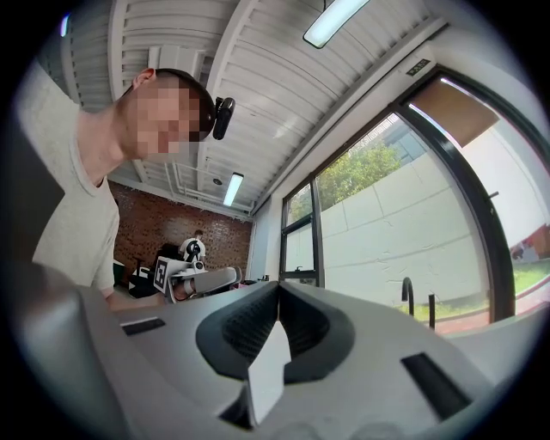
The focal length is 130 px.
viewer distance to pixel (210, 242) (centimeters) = 304
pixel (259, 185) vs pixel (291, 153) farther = pixel (259, 185)
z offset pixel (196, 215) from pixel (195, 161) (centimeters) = 83
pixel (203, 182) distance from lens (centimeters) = 286
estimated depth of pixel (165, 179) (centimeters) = 253
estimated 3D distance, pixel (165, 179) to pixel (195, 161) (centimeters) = 113
